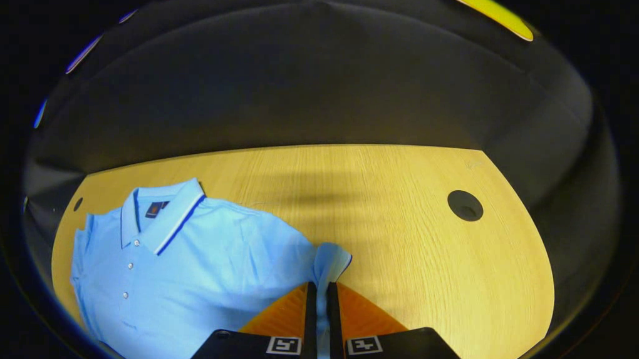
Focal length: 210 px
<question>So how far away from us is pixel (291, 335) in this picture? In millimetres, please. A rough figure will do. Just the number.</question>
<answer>65</answer>
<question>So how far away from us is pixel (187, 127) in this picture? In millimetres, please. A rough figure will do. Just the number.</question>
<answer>243</answer>
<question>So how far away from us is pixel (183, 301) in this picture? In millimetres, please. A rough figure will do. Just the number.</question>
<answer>130</answer>
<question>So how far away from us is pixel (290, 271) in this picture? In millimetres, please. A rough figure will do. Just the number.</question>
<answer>165</answer>
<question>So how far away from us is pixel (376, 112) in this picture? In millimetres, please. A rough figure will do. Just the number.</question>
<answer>239</answer>
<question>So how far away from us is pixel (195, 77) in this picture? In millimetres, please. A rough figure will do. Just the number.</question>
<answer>177</answer>
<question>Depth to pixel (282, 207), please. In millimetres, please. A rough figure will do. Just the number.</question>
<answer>222</answer>
